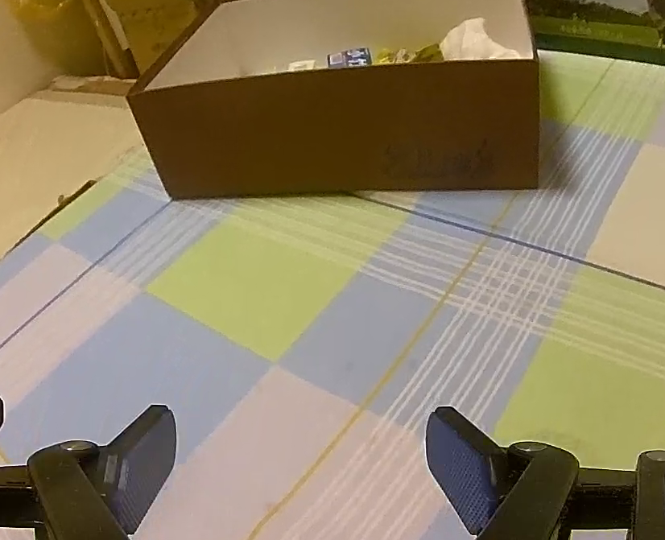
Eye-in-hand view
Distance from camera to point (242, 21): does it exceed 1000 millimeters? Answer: no
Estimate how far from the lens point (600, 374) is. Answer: 336 millimeters
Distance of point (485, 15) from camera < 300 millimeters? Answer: no
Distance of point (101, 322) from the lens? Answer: 458 millimeters
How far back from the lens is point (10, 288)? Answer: 517 millimeters
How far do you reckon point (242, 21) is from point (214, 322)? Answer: 397 millimeters
